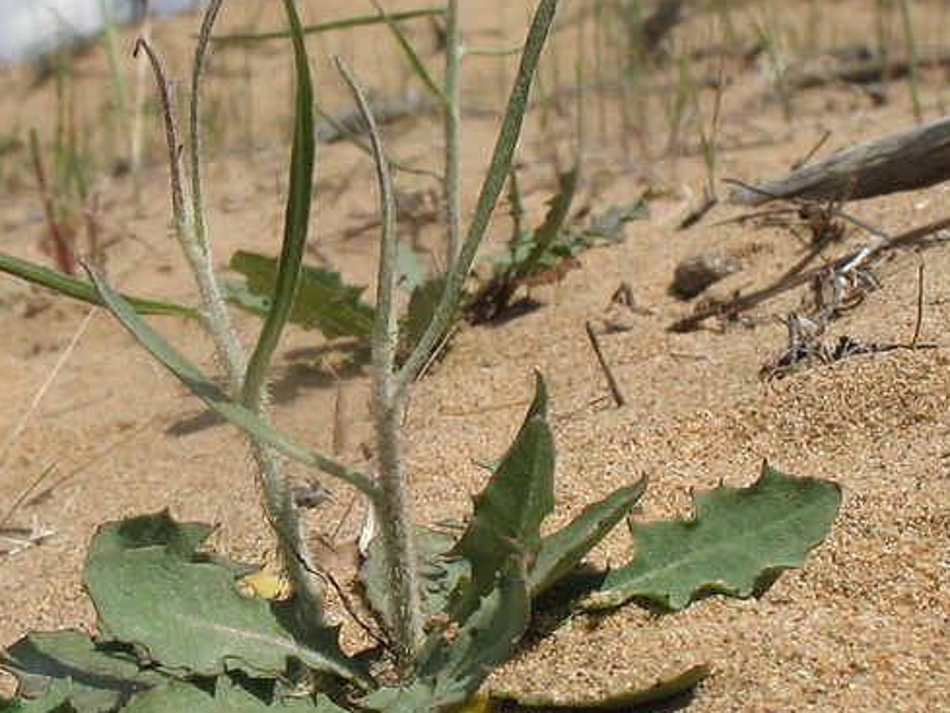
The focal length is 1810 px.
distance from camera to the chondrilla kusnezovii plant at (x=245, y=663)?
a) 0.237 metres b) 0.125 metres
a

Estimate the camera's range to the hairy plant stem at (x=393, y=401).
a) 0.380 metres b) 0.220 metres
b

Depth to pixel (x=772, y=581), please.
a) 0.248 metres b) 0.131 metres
a

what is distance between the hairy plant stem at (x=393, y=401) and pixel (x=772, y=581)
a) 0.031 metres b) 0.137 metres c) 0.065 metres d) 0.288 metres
c

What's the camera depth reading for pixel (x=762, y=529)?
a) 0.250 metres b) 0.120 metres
a

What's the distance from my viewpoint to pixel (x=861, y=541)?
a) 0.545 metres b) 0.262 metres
b

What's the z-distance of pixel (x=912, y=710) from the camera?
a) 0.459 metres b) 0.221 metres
b

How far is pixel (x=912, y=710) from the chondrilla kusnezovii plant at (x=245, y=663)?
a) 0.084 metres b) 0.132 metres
a

